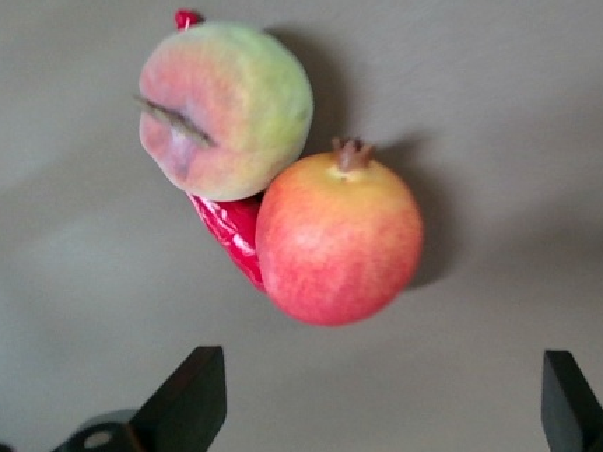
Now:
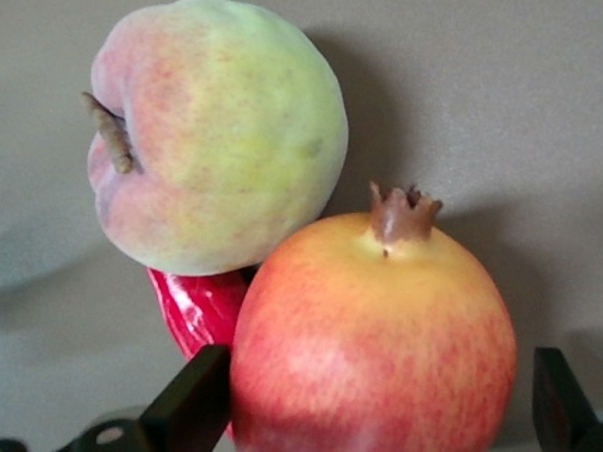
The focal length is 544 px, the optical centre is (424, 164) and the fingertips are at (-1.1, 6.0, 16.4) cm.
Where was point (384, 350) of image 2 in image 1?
[348, 229]
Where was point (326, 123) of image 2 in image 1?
[311, 100]
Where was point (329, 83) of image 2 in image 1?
[302, 73]
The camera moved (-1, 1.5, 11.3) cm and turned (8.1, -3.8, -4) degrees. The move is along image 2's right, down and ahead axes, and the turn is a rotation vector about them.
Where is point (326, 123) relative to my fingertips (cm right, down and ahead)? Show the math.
Match in image 1: (311, 100)
Lens distortion: small
With the camera's turn undone = (311, 100) rotated by (-8.1, 3.8, 4) degrees = (351, 171)
Disparity in y = 171 − 123 = 48 px
Pixels from centre = 171 − 164 = 7 px
Depth = (focal length × move down − pixels from centre × move ahead) ÷ disparity = (544 × 1.5 − 7 × 11.3) ÷ 48 = (816 − 79.1) ÷ 48 = 736.9 ÷ 48 = 15.4 cm
Right of the camera = (x − centre x) × depth ÷ focal length = (326 − 424) × 15.4 ÷ 544 = -2.8 cm
Down from the camera = (y − centre y) × depth ÷ focal length = (123 − 164) × 15.4 ÷ 544 = -1.2 cm
From the fingertips = (right, down, depth) − fingertips = (-2.8, -1.2, 15.4) − (-1.1, 6.0, 16.4) = (-1.7, -7.2, -1.0) cm
Would the fingertips close on that exact spot? no
